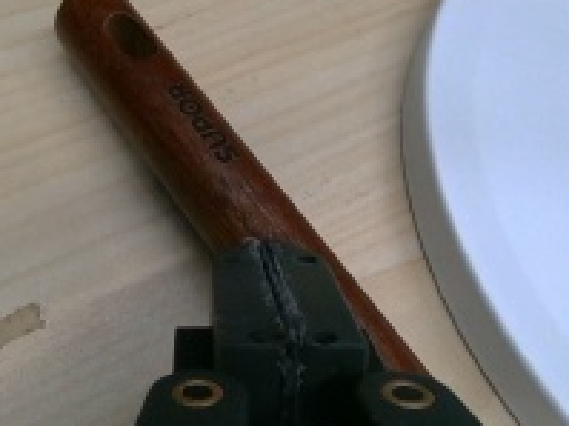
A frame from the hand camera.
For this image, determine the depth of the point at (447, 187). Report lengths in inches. 5.4 in
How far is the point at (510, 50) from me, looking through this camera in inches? 6.2 in
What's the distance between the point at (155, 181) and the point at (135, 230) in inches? 0.5 in
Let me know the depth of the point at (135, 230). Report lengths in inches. 5.0 in
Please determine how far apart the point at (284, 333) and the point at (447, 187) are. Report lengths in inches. 2.7 in
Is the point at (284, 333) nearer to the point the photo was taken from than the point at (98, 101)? Yes
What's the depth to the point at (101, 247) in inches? 4.9 in
